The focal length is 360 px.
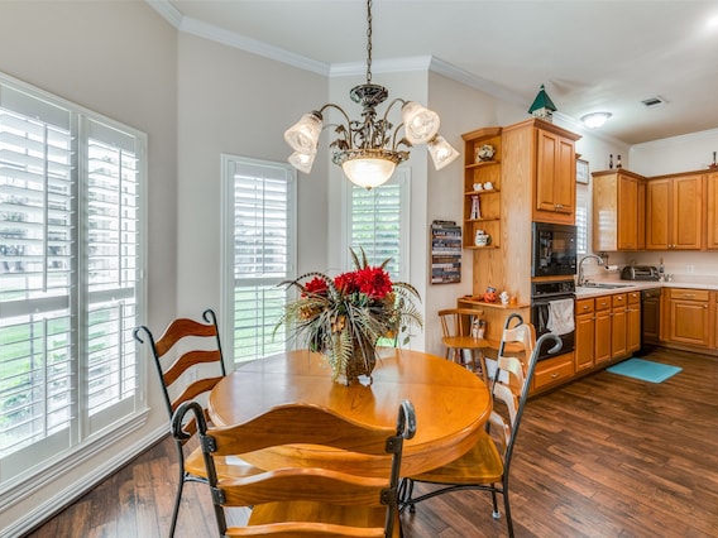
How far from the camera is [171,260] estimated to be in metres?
2.72

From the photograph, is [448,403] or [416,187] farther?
[416,187]

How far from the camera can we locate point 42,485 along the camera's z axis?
72.8 inches

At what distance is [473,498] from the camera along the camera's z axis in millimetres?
2038

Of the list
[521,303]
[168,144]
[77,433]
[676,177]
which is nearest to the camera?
[77,433]

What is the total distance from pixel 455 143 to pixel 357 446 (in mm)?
3270

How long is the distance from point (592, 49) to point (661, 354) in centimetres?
407

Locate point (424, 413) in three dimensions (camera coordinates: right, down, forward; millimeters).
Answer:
(233, 519, 1299)

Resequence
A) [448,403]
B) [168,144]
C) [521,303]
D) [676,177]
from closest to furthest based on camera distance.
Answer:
[448,403] < [168,144] < [521,303] < [676,177]

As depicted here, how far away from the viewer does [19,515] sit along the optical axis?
1.76 meters

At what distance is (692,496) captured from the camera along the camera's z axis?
2004 millimetres

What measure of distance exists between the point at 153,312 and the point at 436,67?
3.12m

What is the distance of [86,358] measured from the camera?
205 centimetres

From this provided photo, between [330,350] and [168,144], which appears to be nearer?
[330,350]

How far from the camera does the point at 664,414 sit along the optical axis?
3.04 meters

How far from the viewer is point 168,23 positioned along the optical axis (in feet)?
8.74

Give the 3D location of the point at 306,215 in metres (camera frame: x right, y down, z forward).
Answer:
(-0.48, -0.49, 3.31)

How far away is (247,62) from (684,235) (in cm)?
603

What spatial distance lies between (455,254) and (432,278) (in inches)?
15.2

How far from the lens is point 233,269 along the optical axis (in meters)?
2.97

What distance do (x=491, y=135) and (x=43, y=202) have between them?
347 cm

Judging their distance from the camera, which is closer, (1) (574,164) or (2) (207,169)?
(2) (207,169)

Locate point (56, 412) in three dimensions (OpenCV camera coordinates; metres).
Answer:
(-1.56, 0.74, 1.88)
